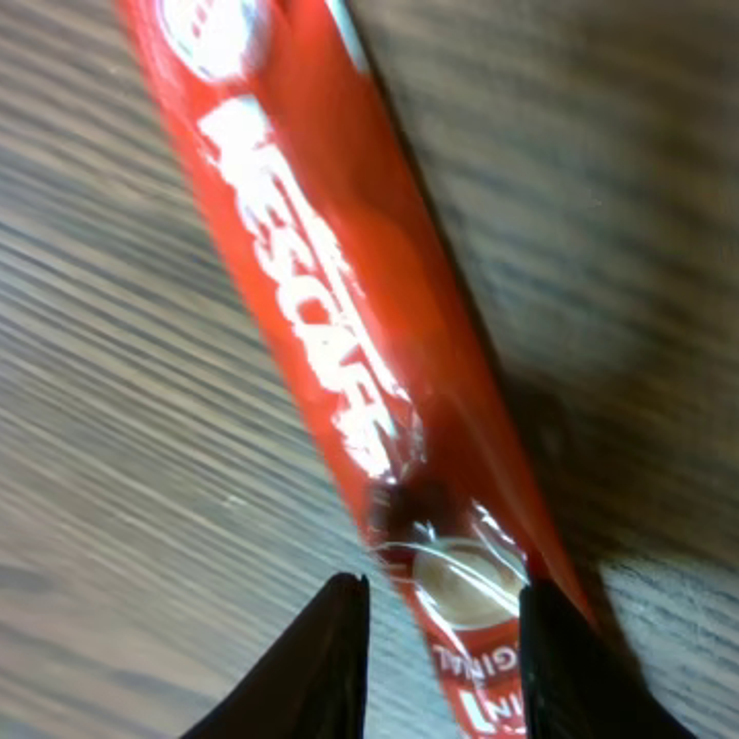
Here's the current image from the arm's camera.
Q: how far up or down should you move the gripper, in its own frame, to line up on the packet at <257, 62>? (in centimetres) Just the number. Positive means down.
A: -7.1
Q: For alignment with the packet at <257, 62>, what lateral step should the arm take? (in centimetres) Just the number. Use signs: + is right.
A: -2.4
